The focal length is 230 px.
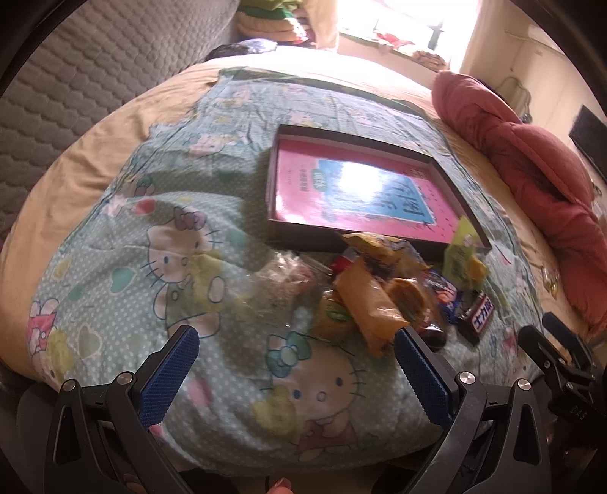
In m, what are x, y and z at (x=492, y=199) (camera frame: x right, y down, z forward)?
(0.452, -0.144, 0.394)

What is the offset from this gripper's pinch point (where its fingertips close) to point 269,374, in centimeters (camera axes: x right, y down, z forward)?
(-2.1, 4.6, 2.3)

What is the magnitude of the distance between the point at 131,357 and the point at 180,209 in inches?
5.73

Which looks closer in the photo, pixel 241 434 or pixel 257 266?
pixel 241 434

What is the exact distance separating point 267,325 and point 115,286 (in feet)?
0.47

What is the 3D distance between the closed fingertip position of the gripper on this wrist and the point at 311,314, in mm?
62

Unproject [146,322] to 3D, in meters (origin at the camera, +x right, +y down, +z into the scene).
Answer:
(-0.126, 0.051, 0.159)

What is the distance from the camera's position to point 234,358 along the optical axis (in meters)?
0.16

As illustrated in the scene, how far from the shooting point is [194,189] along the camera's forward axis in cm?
26.3

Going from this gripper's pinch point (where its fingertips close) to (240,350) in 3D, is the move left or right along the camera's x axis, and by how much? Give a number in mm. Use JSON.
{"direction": "left", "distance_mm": 43}

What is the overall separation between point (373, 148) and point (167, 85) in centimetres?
60.5

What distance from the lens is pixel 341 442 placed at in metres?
0.14

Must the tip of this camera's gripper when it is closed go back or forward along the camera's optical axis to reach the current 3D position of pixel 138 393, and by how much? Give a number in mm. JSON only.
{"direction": "back", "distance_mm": 76}

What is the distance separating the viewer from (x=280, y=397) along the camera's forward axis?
0.14m

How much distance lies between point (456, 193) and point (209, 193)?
0.38 meters

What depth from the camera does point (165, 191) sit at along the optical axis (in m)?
0.25

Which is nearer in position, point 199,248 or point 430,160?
point 199,248

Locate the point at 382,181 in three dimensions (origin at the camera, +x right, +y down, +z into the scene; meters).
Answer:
(0.127, -0.120, 0.324)

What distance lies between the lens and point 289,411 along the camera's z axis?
140 mm

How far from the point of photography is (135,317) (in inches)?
6.21

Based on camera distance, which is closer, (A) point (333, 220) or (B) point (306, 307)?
(B) point (306, 307)

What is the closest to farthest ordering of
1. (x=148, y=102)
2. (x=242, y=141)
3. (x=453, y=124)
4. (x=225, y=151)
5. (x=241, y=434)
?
(x=241, y=434) → (x=225, y=151) → (x=242, y=141) → (x=148, y=102) → (x=453, y=124)

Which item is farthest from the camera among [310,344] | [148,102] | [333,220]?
[148,102]

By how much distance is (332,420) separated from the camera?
0.464ft

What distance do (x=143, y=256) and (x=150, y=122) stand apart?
0.32 m

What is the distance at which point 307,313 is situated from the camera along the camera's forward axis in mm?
191

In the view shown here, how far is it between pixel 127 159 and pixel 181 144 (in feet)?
0.28
